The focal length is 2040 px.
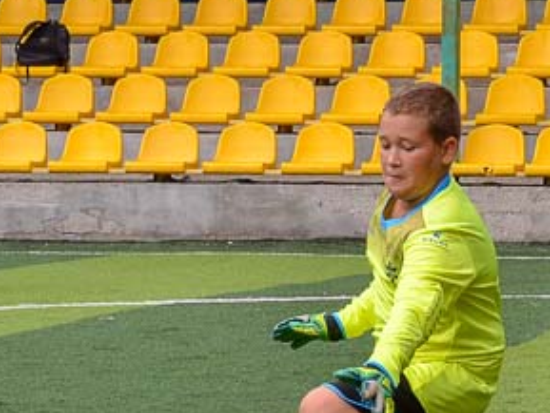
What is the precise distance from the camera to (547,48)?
57.6 feet

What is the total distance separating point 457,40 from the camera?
1537 centimetres

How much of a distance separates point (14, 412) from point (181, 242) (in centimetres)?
928

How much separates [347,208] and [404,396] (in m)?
11.1

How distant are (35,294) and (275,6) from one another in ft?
27.7

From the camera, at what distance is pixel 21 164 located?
55.8 feet

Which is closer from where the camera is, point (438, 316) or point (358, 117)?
point (438, 316)

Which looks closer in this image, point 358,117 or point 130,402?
point 130,402

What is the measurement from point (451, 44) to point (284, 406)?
29.0 ft

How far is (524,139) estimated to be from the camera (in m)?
16.3

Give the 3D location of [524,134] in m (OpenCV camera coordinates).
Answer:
(2.07, -0.60, 16.84)

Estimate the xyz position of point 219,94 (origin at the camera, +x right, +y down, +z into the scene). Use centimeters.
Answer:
(-47, -97, 1774)

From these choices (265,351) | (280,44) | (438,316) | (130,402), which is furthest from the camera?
(280,44)

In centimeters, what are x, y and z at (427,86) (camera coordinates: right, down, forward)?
(35, -28, 474)

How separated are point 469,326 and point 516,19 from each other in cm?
1381

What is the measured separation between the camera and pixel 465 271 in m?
4.67

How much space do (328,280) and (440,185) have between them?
23.8ft

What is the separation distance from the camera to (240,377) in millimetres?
7494

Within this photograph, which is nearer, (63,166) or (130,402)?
(130,402)

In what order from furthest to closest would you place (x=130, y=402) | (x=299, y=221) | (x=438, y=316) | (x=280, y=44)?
(x=280, y=44) > (x=299, y=221) > (x=130, y=402) > (x=438, y=316)

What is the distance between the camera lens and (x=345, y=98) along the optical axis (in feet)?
56.3

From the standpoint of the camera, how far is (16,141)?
1739 cm

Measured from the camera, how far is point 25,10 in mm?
20335
